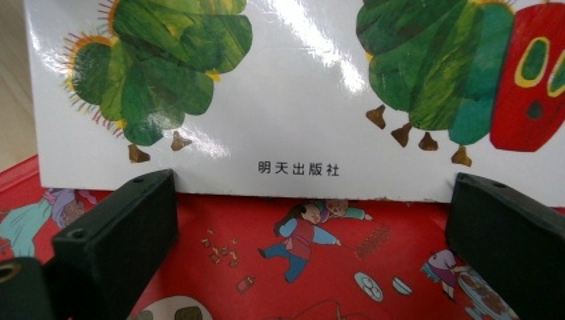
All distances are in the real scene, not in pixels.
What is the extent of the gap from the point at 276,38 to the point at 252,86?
1.4 cm

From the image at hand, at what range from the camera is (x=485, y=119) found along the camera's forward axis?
7.8 cm

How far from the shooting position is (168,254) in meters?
0.092

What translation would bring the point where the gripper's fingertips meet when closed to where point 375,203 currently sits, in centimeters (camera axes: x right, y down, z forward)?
(2.4, 0.9, -1.0)

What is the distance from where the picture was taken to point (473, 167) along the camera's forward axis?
0.080 metres

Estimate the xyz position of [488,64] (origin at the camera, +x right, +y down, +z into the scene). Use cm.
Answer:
(5.4, -2.5, 7.5)

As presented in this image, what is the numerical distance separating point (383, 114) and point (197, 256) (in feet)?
0.232

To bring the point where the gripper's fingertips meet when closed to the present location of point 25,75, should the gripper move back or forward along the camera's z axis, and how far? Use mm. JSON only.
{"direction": "forward", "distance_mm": 39}

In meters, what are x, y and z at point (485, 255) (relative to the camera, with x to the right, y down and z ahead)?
(0.050, 0.023, 0.070)

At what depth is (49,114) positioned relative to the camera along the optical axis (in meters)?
0.081

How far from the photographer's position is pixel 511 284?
63 millimetres

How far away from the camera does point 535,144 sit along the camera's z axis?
3.12 inches

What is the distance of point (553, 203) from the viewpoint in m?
0.081

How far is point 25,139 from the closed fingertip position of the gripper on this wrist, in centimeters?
12.6

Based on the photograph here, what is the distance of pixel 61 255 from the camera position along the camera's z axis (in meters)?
0.052

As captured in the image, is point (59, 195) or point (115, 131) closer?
point (115, 131)

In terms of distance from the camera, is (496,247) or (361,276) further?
(361,276)

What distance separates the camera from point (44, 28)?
0.083m

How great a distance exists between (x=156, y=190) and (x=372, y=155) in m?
0.057

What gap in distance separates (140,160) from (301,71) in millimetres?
51

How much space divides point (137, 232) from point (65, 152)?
41mm

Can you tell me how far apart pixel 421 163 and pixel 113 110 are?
0.085 metres

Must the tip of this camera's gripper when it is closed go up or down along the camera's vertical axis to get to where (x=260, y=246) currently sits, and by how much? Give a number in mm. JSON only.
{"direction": "down", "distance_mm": 21}

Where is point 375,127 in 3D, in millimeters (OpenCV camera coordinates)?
(25, -9, 78)

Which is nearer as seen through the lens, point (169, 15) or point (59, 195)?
point (169, 15)
